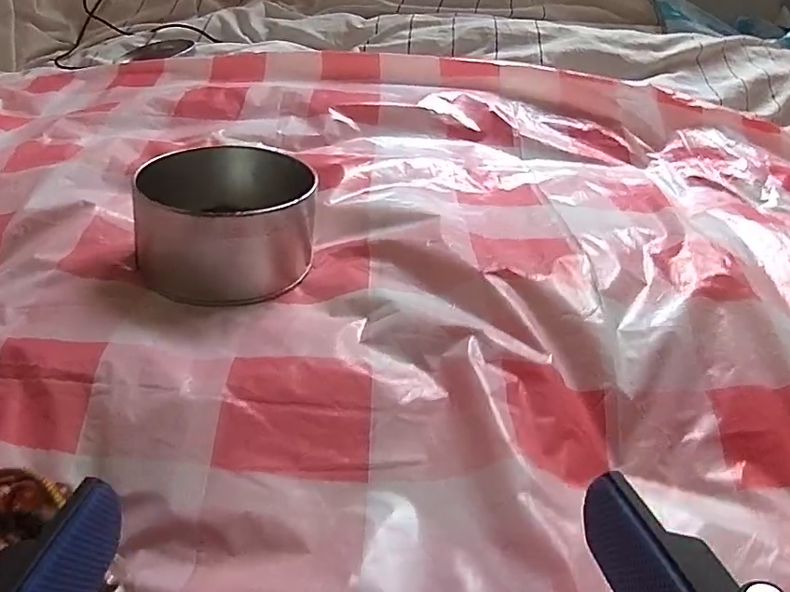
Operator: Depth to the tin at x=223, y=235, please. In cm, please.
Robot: 26 cm
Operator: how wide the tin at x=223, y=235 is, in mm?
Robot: 92 mm
